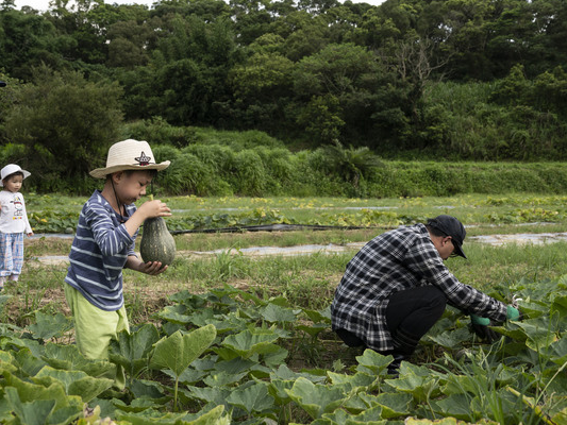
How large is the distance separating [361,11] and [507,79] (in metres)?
16.5

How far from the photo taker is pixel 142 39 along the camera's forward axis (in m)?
41.4

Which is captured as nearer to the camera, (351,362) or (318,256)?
(351,362)

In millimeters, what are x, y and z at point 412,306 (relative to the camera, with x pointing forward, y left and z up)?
(2816, -646, -474)

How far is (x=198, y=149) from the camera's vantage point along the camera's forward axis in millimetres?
18128

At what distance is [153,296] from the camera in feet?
12.0

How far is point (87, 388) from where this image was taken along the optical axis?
1.37m

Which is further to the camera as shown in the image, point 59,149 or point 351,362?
point 59,149

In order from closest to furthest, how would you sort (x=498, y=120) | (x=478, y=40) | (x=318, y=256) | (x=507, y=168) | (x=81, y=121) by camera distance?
1. (x=318, y=256)
2. (x=81, y=121)
3. (x=507, y=168)
4. (x=498, y=120)
5. (x=478, y=40)

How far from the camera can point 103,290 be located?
7.79 ft

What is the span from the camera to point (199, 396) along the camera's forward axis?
157cm

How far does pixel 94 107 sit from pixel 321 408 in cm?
1592

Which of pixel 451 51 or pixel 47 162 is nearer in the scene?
pixel 47 162

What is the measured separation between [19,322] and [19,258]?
141 centimetres

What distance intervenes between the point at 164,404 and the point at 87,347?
0.71 metres

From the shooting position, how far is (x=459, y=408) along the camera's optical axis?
5.20 feet

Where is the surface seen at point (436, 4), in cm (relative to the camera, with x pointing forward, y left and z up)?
(3542, -990, 1355)

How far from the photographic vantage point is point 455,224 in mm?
2984

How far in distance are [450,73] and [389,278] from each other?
33929 mm

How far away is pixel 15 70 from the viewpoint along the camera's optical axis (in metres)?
29.4

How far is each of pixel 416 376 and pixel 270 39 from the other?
119 ft

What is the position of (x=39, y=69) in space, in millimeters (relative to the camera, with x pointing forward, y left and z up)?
(25781, 12240, 7189)

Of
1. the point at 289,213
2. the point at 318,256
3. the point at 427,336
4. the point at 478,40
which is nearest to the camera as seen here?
the point at 427,336
